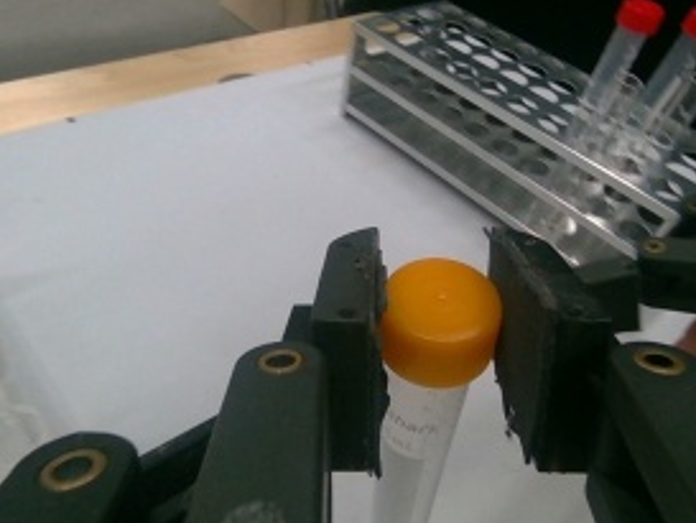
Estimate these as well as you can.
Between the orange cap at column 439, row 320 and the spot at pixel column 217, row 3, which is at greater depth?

spot at pixel column 217, row 3

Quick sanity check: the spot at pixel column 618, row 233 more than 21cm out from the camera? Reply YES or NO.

YES

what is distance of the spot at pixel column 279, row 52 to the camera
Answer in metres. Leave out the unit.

0.531

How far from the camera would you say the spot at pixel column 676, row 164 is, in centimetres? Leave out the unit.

29.9

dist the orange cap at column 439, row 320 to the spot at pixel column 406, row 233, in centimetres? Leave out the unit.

25.2

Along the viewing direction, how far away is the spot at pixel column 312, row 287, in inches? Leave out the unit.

11.7

